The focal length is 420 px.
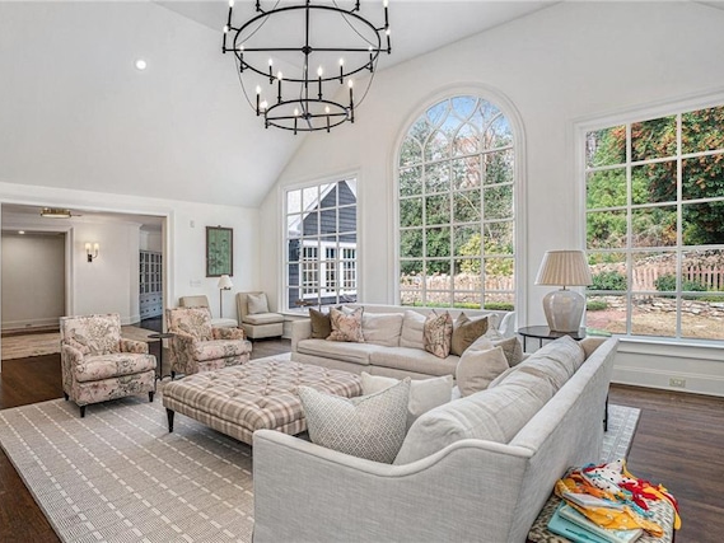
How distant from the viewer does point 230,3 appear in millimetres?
2471

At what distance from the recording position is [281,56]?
5843 mm

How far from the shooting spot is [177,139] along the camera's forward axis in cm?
608

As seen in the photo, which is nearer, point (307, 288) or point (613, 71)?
point (613, 71)

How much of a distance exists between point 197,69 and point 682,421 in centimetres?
635

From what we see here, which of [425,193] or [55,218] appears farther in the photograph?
[55,218]

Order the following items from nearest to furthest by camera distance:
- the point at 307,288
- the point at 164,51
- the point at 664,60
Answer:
1. the point at 664,60
2. the point at 164,51
3. the point at 307,288

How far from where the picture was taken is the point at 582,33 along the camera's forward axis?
4.59 m

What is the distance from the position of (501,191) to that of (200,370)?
4108 mm

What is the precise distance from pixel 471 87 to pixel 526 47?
2.41ft

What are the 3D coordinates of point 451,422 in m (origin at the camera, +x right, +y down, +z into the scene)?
(0.25, 0.43, 1.21)

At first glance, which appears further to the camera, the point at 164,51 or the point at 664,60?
the point at 164,51

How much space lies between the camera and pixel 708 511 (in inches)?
86.9

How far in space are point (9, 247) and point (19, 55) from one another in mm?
6743

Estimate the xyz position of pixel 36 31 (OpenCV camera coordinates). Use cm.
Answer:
(-325, -240, 421)

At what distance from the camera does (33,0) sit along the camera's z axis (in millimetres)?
4009

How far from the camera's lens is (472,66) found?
5.36 metres

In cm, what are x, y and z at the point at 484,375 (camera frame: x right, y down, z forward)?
(68, 58, 236)

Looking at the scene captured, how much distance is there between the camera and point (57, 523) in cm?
212

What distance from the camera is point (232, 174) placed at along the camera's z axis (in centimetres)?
720

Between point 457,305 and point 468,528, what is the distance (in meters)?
4.71

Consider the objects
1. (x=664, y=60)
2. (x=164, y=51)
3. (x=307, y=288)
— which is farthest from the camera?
(x=307, y=288)

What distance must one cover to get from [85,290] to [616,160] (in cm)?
986
